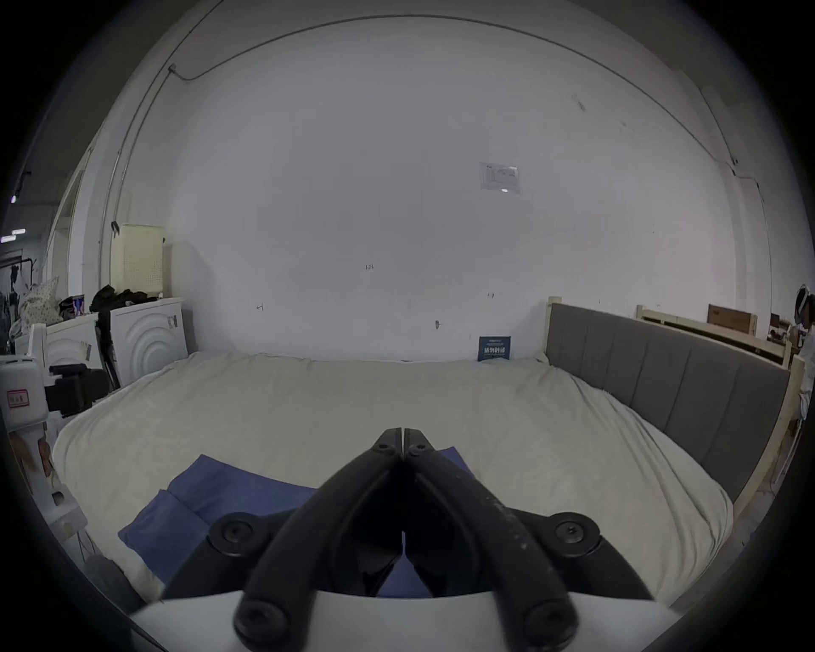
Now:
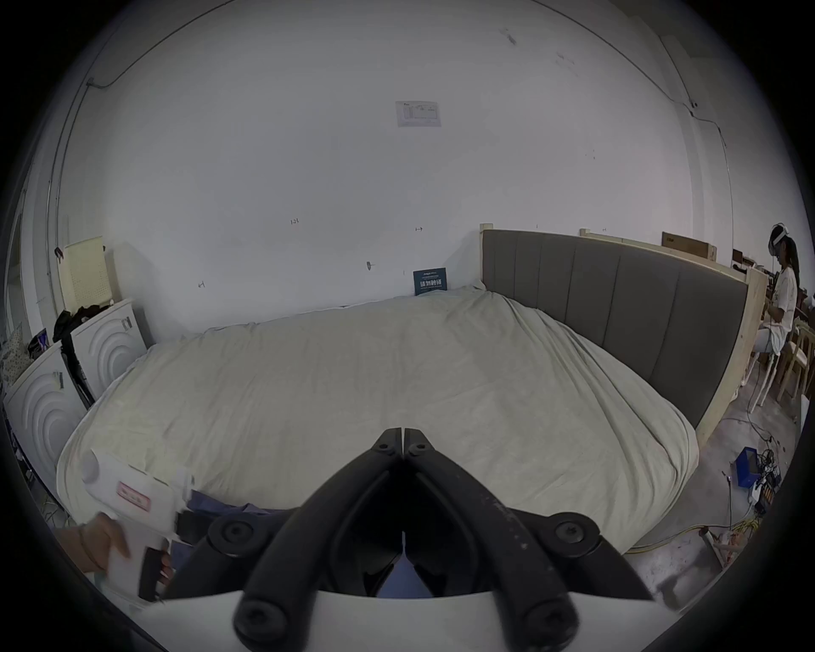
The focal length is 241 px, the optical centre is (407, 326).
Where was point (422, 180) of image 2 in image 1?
[499, 246]
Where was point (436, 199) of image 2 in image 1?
[510, 267]
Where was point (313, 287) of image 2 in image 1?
[376, 336]
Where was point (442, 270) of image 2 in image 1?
[507, 339]
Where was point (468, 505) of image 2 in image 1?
on the gripper
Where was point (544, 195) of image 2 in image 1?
[608, 271]
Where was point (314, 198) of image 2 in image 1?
[393, 247]
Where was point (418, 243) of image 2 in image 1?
[488, 309]
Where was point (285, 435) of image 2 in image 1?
hidden
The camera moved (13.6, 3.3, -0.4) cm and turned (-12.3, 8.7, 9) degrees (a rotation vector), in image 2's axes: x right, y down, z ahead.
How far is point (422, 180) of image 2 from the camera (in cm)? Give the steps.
Same point in image 1: (499, 246)
Lens distortion: too large to triangulate
Depth: about 105.6 cm
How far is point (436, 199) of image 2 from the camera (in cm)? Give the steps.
Same point in image 1: (510, 267)
Lens distortion: too large to triangulate
Depth: about 110.6 cm
